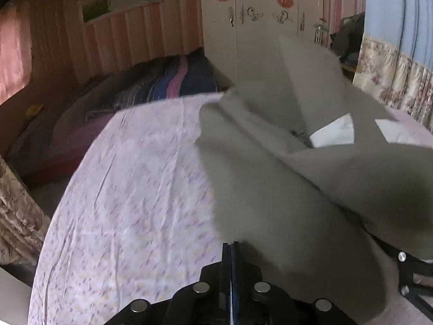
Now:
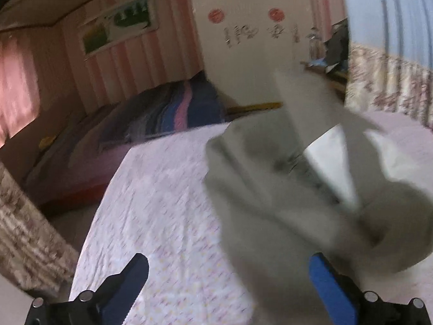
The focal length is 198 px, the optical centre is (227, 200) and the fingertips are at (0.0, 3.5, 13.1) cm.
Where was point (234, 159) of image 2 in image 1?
[235, 119]
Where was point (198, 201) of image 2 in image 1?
[188, 169]
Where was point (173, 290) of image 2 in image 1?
[152, 276]
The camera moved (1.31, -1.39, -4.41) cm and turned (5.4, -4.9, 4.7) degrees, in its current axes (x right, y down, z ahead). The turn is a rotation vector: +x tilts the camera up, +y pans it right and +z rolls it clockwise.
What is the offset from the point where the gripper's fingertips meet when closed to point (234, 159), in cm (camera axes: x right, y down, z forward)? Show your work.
In image 1: (235, 119)
Lens distortion: too large to triangulate
Estimated depth: about 24.4 cm
Right of the camera = (x - centre x) * depth / focal length = (234 - 227) * 24.4 / 198 = 0.9 cm
Down from the camera = (y - centre y) * depth / focal length = (159 - 200) * 24.4 / 198 = -5.1 cm
From the fingertips = (right, down, depth) - fingertips = (0.9, -5.1, 24.4) - (0.0, 3.5, 13.1) = (0.9, -8.6, 11.3) cm
Between the fingers? no
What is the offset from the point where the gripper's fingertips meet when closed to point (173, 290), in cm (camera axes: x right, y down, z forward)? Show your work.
In image 1: (152, 276)
Lens distortion: too large to triangulate
Estimated depth: about 19.8 cm
Right of the camera: about -6.0 cm
Down from the camera: about 10.0 cm
From the fingertips = (right, down, depth) - fingertips = (-6.0, 10.0, 19.8) - (0.0, 3.5, 13.1) = (-6.0, 6.5, 6.7) cm
Between the fingers? no
